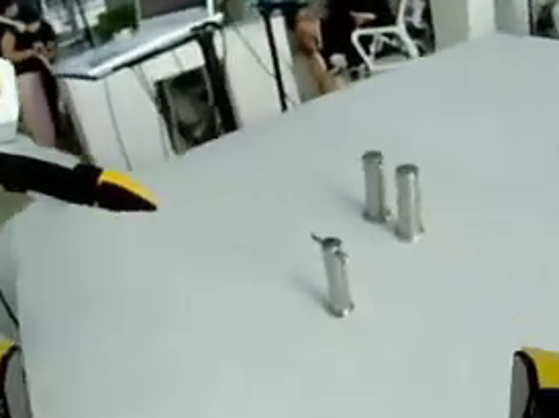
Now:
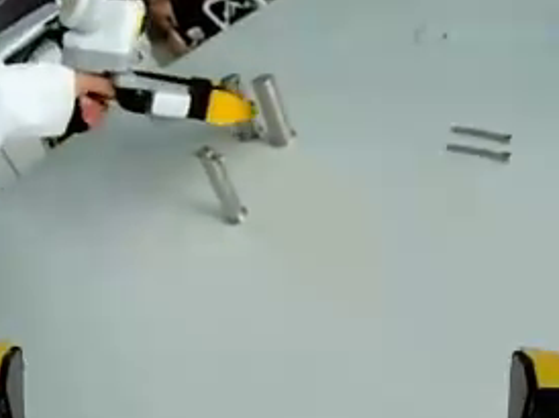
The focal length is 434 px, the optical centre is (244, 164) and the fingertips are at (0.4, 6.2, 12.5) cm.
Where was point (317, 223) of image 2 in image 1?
[420, 345]
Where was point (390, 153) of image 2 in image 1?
[512, 287]
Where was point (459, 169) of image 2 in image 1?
out of view
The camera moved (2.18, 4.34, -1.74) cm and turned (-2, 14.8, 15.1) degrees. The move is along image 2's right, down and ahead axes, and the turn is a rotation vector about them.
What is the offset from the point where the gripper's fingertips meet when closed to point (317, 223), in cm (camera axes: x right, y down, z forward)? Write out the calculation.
Same point in image 1: (420, 345)
Lens distortion: too large to triangulate
Depth by eye ≈ 29.2 cm
Right of the camera = (x - centre x) × depth / focal length = (317 - 244) × 29.2 / 434 = 4.9 cm
Down from the camera = (y - centre y) × depth / focal length = (223 - 164) × 29.2 / 434 = 4.0 cm
Offset = (right, down, depth) - fingertips = (4.9, 4.0, 29.2) - (0.4, 6.2, 12.5) = (4.5, -2.2, 16.7) cm
Between the fingers? no
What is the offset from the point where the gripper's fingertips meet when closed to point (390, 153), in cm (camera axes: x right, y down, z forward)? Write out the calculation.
Same point in image 1: (512, 287)
Lens distortion: too large to triangulate
Depth by eye ≈ 32.6 cm
Right of the camera ≈ 11.4 cm
Down from the camera ≈ -0.8 cm
Offset = (right, down, depth) - fingertips = (11.4, -0.8, 32.6) - (0.4, 6.2, 12.5) = (11.0, -7.0, 20.1) cm
Between the fingers? no
